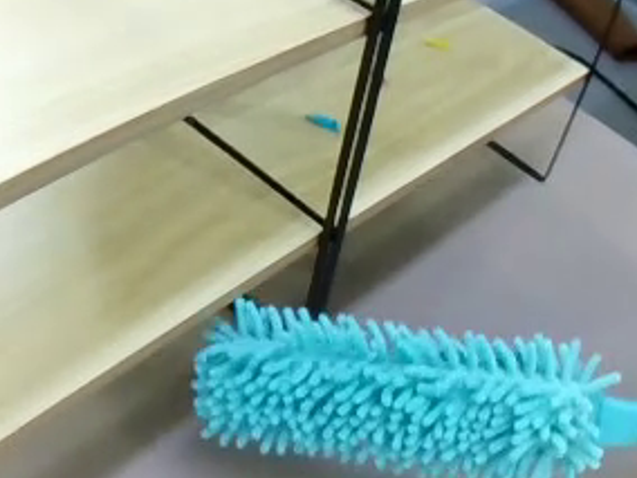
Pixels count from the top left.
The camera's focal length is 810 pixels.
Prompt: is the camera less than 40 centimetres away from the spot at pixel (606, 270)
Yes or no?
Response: No.

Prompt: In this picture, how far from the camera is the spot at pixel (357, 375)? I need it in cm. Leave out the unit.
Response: 51.5

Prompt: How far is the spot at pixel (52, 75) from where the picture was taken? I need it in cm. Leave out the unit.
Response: 38.1

